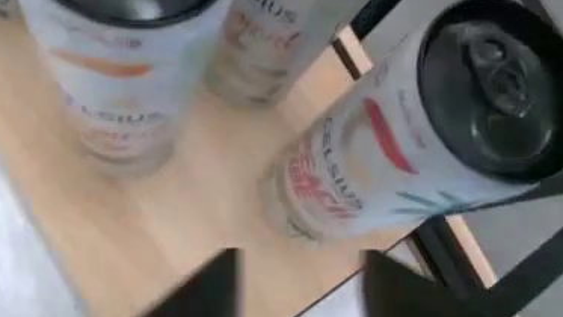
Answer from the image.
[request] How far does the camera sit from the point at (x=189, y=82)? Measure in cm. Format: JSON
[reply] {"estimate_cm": 15.5}
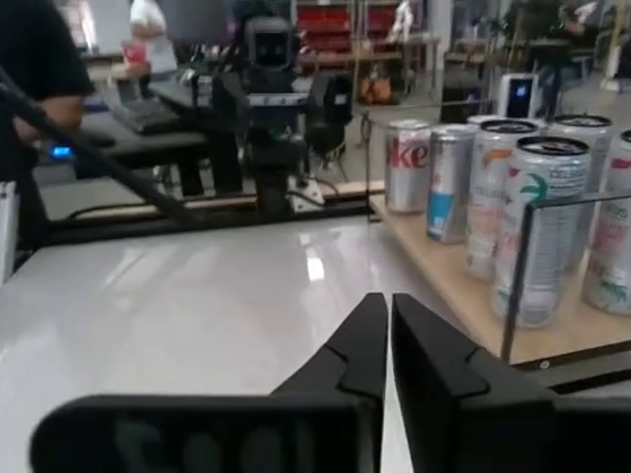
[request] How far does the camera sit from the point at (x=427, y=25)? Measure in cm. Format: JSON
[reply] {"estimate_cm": 445.7}
